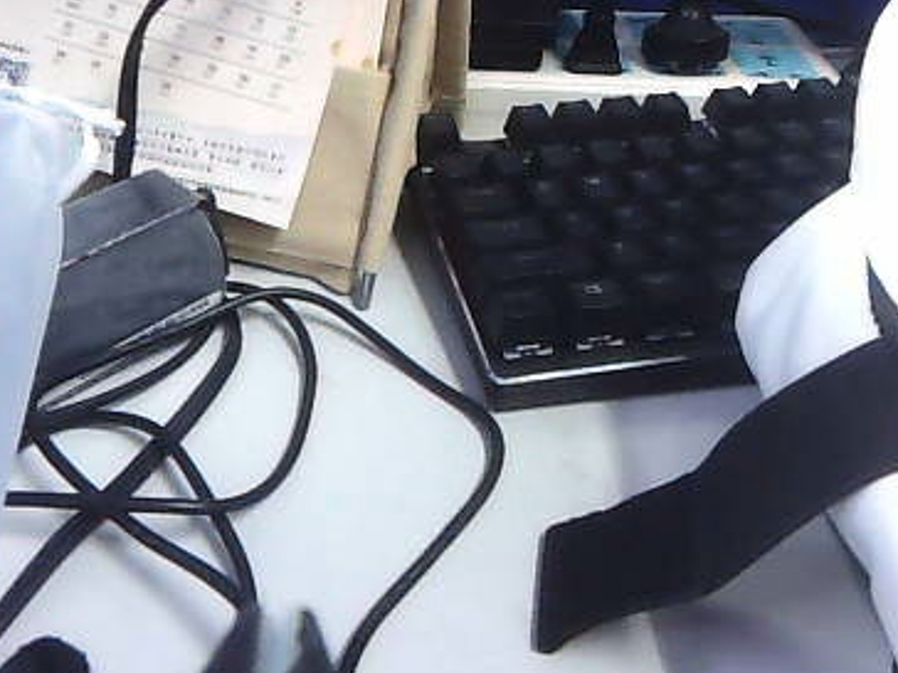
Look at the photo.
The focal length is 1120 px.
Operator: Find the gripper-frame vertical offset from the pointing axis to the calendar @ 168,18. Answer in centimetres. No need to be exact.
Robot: down by 6 centimetres
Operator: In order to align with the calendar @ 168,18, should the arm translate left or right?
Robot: left
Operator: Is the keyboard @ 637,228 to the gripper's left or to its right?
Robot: right
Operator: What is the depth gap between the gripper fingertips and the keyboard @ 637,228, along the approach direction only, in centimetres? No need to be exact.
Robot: 26 centimetres
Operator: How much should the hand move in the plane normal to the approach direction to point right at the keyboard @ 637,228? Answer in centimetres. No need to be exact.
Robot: right by 9 centimetres / down by 12 centimetres
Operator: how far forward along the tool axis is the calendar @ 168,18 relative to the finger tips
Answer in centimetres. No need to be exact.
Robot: 31 centimetres
